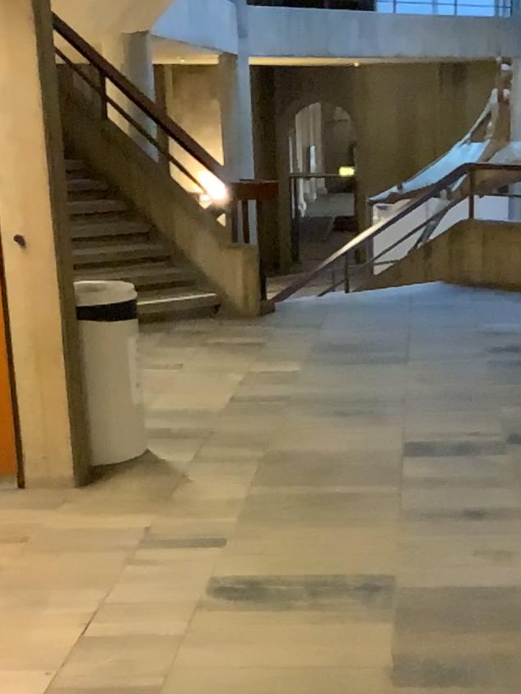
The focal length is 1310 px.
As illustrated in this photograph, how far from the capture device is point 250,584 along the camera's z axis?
4.06 m

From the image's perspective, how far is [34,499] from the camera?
5017 mm

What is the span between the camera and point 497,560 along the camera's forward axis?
165 inches

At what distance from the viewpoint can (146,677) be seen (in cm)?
345

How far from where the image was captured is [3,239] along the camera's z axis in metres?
5.06

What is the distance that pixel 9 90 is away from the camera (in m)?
5.02
